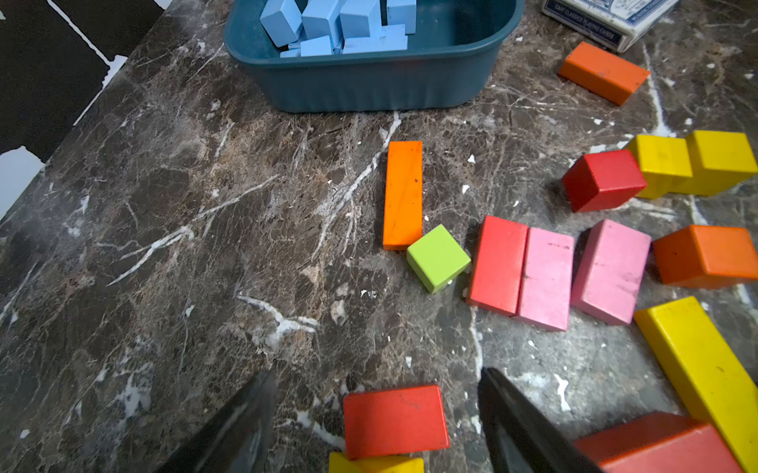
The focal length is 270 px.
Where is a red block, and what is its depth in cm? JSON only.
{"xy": [604, 179], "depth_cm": 17.8}
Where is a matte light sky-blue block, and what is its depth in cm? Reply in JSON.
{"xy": [401, 15], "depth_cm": 27.8}
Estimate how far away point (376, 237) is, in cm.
21.6
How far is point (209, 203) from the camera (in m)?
0.25
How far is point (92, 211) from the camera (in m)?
0.26
